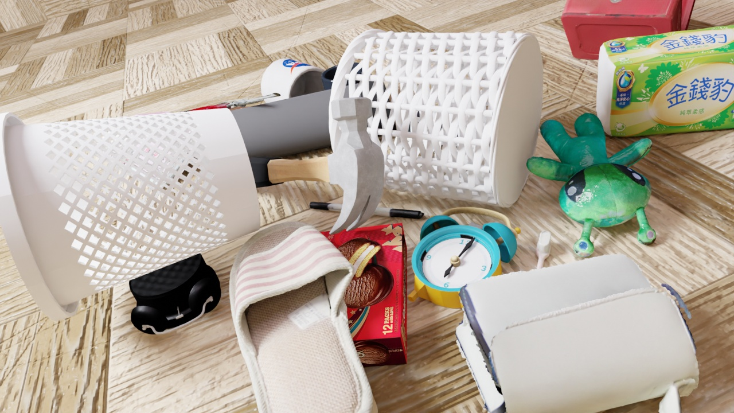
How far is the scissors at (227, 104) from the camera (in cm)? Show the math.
Edge pixels: (186, 110), (279, 94)
True size parallel to the image plane ≈ 14.7 cm
Size in the image = √((279 − 186)² + (110 − 94)²) = 94 px
Focal length ≈ 530 px
Depth = focal length × true size / size in the image = 530 × 14.7 / 94 = 82.9 cm
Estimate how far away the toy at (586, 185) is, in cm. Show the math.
Edge pixels: (589, 113), (589, 256)
True size parallel to the image plane ≈ 15.4 cm
Size in the image = 256 − 113 = 143 px
Depth = focal length × true size / size in the image = 530 × 15.4 / 143 = 57.1 cm
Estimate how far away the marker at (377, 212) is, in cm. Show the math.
Edge pixels: (308, 205), (424, 215)
True size parallel to the image plane ≈ 14.0 cm
Size in the image = √((424 − 308)² + (215 − 205)²) = 116 px
Depth = focal length × true size / size in the image = 530 × 14.0 / 116 = 64.0 cm
